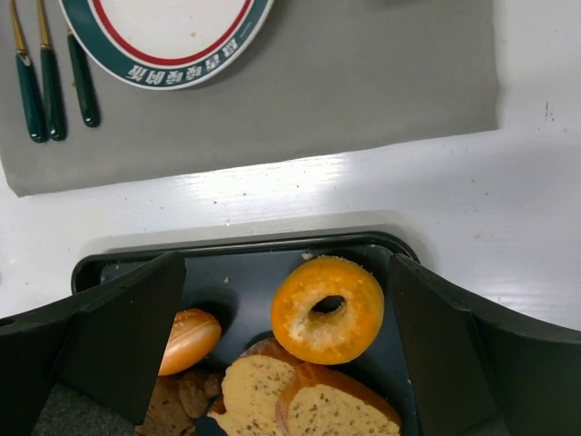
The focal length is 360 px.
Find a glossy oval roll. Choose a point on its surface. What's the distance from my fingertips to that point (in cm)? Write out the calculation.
Where the fingertips would meet: at (284, 261), depth: about 14.9 cm
Glossy oval roll: at (196, 331), depth: about 31.2 cm
Forward = object depth - fingertip depth = 31.2 - 14.9 = 16.3 cm
Right of the fingertips: about -8.4 cm
Down from the fingertips: about 8.3 cm
Distance = sqrt(forward^2 + right^2 + down^2) = sqrt(16.3^2 + (-8.4)^2 + 8.3^2) = 20.1 cm
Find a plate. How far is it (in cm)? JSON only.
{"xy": [156, 44], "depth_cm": 29.6}
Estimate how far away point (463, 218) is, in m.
0.27
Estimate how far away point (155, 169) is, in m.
0.33
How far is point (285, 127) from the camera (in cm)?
28.6
